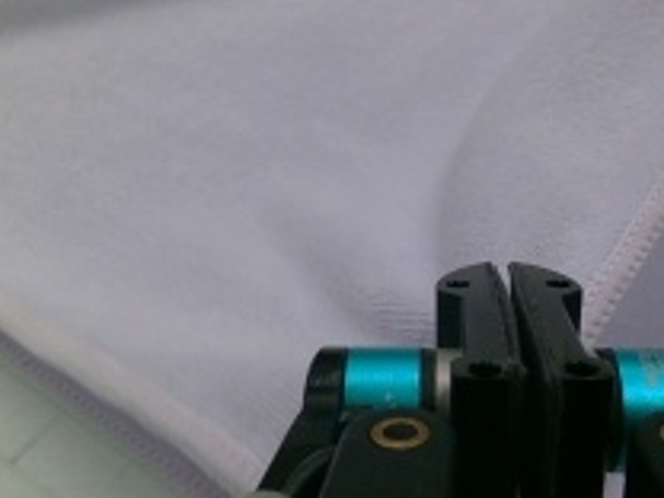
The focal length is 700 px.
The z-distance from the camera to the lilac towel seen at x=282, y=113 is 23 cm.
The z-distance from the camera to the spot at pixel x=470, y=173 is 20 cm.
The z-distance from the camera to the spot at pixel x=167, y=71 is 25 cm.
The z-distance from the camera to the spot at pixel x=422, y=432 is 7 cm.
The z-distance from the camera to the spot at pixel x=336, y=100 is 23 cm.
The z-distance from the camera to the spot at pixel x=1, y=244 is 21 cm.
